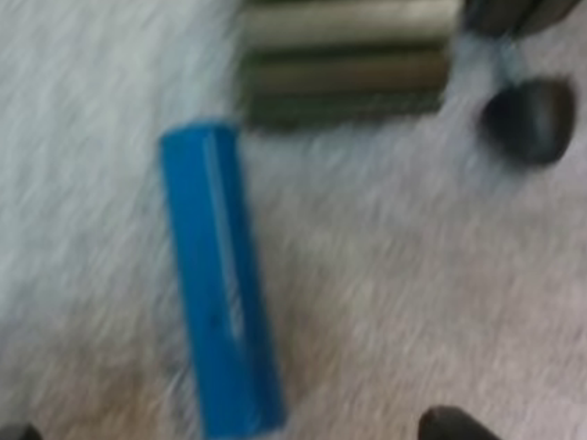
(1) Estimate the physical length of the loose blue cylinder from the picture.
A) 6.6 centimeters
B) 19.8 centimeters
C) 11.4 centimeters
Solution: A)
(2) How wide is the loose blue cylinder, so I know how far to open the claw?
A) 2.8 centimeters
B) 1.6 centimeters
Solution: B)
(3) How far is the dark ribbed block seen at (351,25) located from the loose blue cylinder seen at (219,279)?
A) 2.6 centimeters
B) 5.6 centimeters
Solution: B)
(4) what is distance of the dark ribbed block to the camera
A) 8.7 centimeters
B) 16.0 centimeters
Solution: B)
